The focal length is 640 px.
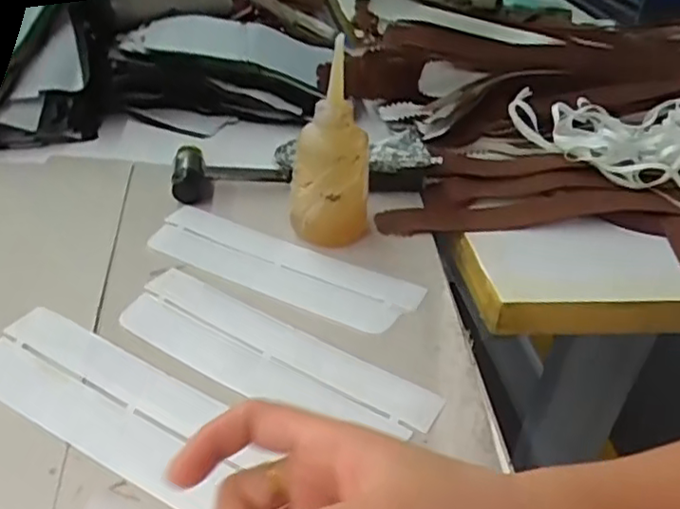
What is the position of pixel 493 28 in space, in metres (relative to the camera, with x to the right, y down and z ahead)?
(0.196, -0.288, 0.813)

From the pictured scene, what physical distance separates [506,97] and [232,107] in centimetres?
30.5

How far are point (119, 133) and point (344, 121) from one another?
304mm

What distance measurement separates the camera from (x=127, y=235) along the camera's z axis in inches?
20.11

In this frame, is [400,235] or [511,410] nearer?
[400,235]

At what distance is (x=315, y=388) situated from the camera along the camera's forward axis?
15.98 inches

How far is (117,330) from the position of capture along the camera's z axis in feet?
1.404

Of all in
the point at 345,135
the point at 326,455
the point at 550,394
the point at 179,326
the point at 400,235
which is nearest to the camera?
the point at 326,455

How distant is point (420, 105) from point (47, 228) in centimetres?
43.4

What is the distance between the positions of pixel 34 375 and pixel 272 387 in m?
0.144

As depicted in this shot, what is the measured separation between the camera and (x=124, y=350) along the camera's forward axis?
41.4 cm

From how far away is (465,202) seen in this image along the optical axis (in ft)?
1.977

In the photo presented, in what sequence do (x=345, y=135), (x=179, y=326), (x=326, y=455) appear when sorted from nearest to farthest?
(x=326, y=455)
(x=179, y=326)
(x=345, y=135)

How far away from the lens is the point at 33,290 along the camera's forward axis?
448 millimetres

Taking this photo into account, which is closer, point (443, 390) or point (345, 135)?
point (443, 390)

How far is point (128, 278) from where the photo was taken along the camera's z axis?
47.2cm

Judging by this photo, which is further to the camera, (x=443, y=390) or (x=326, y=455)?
(x=443, y=390)

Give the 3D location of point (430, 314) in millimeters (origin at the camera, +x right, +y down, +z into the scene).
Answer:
(68, 45, 476)

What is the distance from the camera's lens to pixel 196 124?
70.0 cm

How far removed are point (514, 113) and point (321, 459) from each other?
54.7 cm

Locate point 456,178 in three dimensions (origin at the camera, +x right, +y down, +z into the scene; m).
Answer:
(0.116, -0.076, 0.634)

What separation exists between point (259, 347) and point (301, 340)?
29mm

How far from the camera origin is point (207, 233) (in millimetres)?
536
